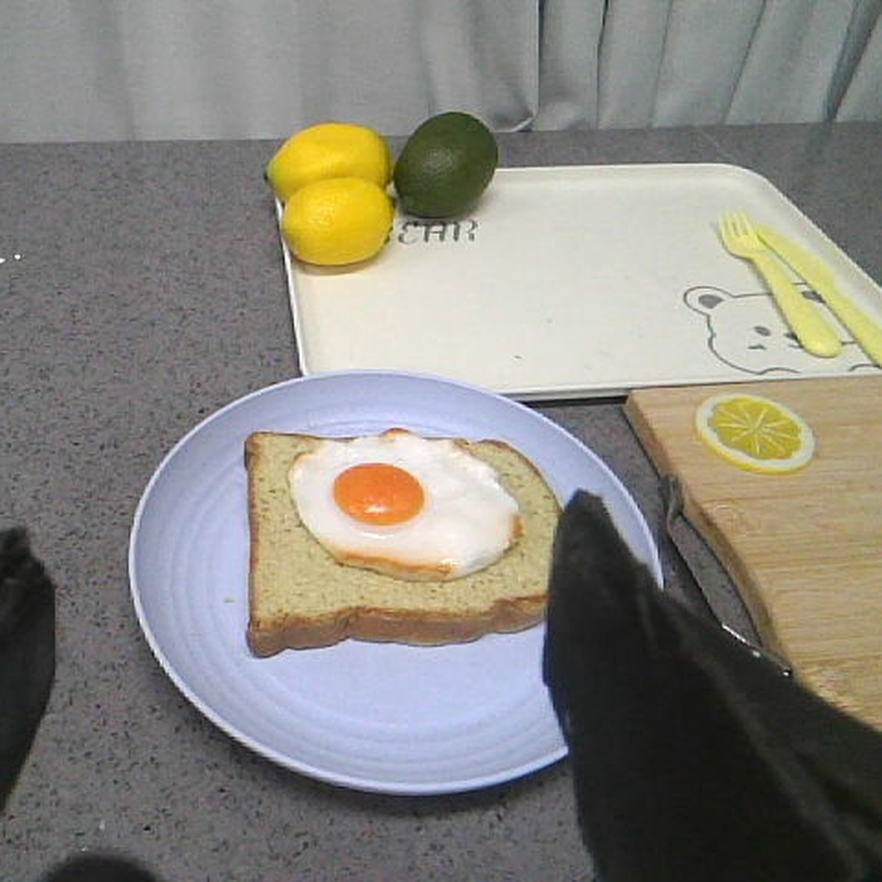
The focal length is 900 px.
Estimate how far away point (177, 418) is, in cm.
49.0
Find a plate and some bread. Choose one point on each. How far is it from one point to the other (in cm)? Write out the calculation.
Plate: at (587, 280), depth ~ 59.9 cm
Bread: at (309, 601), depth ~ 36.9 cm
Difference in the image plane ~ 24.3 cm
Depth difference = 59.9 - 36.9 = 23.0 cm
Distance = sqrt(difference in the image plane**2 + depth difference**2) = sqrt(24.3**2 + 23.0**2) = 33.5 cm
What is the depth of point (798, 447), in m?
0.453
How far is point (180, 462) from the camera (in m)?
0.423
